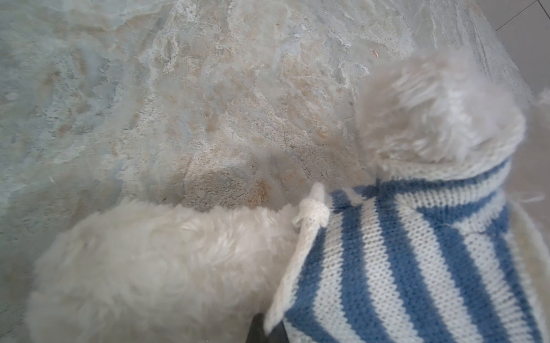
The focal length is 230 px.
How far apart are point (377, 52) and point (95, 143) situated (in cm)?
29.8

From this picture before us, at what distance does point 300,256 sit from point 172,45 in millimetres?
181

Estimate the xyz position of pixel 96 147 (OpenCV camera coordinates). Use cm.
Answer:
(-11.1, -1.4, 13.9)

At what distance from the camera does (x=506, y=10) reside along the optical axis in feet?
1.569

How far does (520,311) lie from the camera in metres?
0.081

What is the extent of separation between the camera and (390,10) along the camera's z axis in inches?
13.02

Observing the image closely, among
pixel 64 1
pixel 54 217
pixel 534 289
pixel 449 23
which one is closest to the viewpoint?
pixel 534 289

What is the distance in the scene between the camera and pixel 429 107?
0.079 metres

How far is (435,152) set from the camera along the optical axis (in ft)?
0.264

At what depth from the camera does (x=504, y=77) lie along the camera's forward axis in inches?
16.00

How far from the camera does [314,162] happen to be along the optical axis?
0.653ft

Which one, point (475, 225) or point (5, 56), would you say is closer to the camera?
point (475, 225)

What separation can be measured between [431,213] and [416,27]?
0.354m

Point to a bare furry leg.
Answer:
(148, 277)

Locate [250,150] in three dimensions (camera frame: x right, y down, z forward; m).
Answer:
(-0.020, -0.014, 0.180)

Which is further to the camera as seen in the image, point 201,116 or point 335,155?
point 335,155

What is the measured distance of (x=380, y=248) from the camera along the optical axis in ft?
0.284

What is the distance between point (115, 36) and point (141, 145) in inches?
3.19
